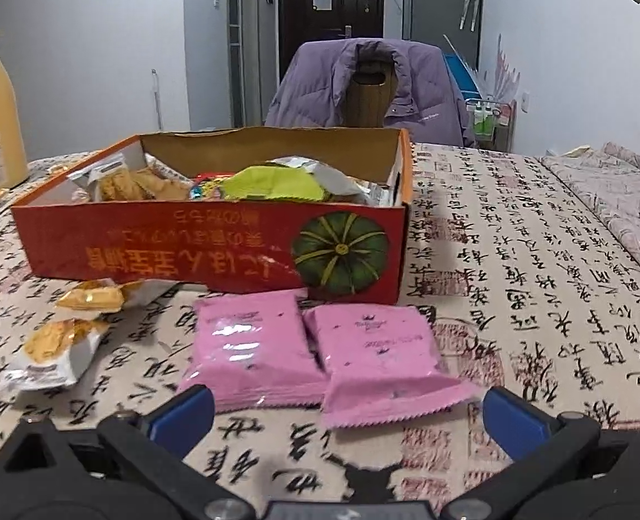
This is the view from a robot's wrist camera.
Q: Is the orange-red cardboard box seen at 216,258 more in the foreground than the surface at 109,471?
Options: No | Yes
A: No
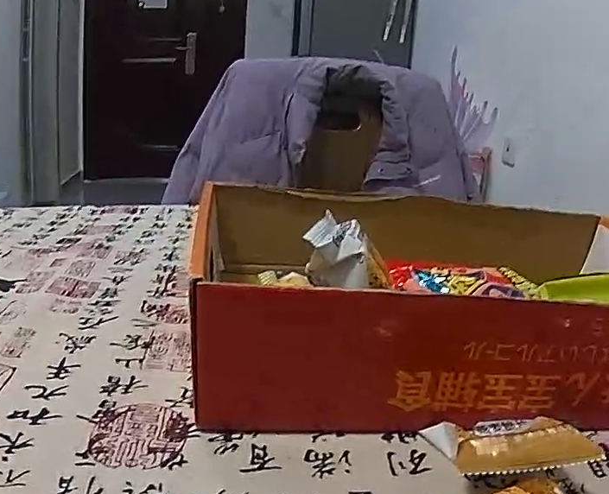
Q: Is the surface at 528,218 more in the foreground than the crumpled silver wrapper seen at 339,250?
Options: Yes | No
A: No
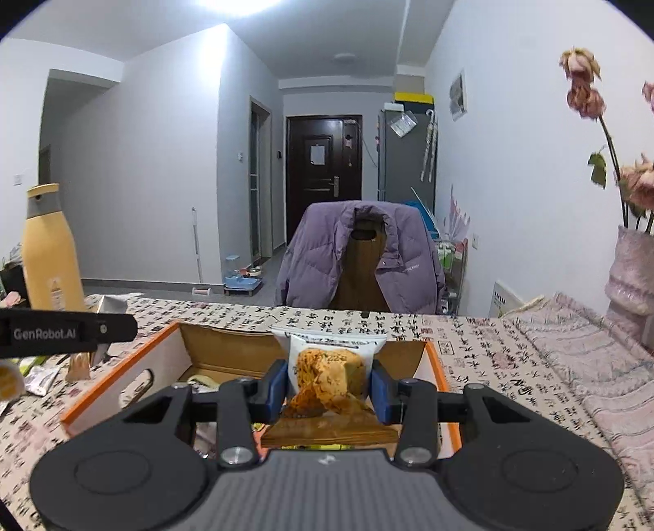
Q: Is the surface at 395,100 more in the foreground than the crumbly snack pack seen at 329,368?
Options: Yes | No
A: No
